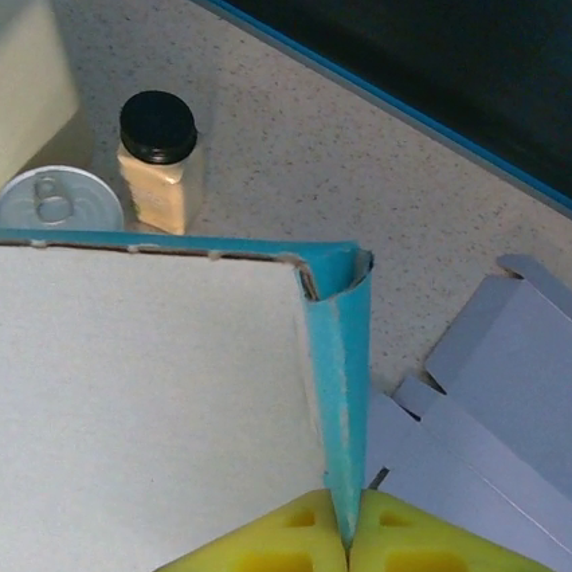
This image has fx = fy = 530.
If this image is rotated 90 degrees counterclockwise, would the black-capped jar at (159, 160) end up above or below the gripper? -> Below
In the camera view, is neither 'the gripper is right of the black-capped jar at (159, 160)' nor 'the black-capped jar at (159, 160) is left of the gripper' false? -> Yes
